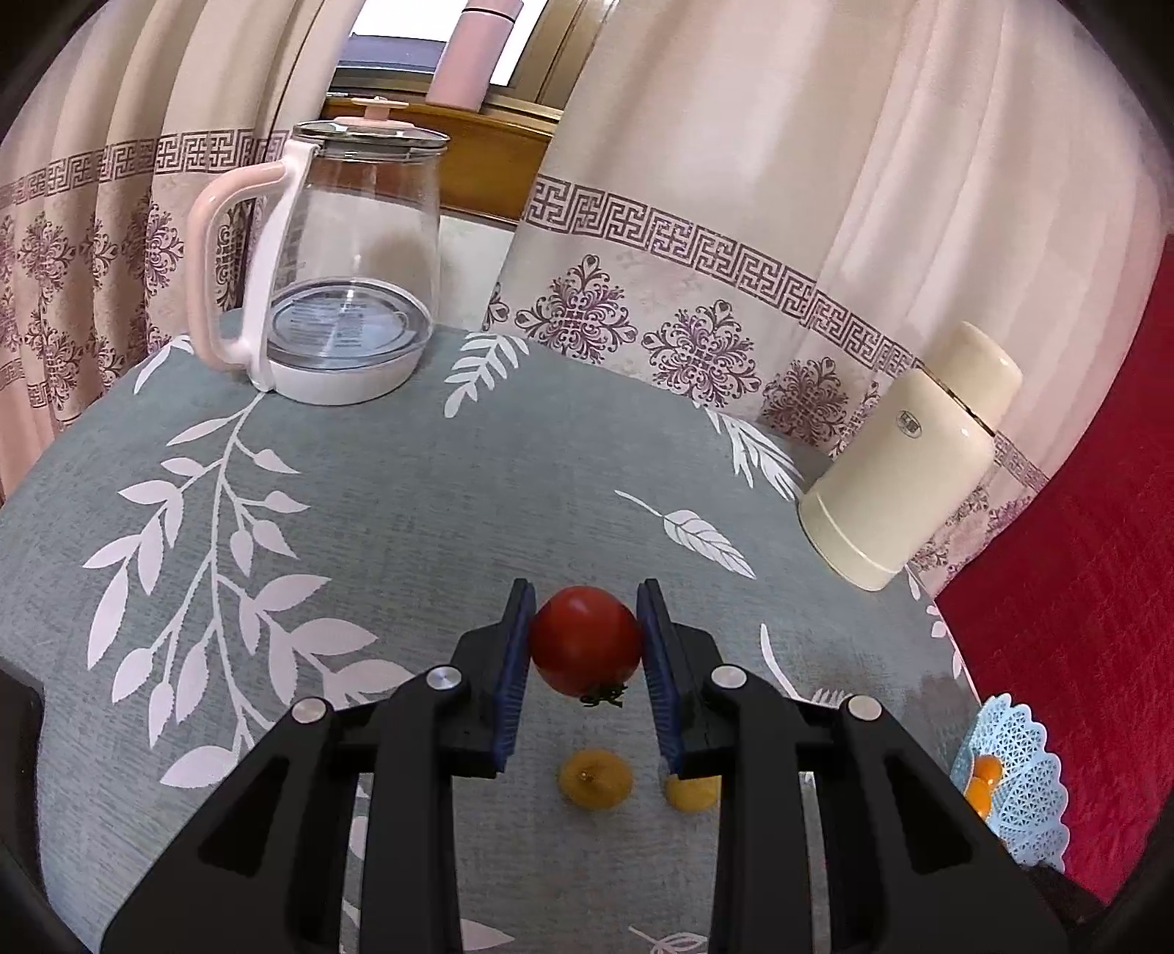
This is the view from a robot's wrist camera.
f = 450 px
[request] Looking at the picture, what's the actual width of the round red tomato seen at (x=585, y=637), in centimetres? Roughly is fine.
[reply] about 3cm
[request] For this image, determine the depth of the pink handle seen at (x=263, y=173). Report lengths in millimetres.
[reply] about 156mm
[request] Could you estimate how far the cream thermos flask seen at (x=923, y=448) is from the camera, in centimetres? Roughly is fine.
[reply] about 28cm
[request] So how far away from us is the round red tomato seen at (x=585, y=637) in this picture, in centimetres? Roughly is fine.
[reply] about 10cm
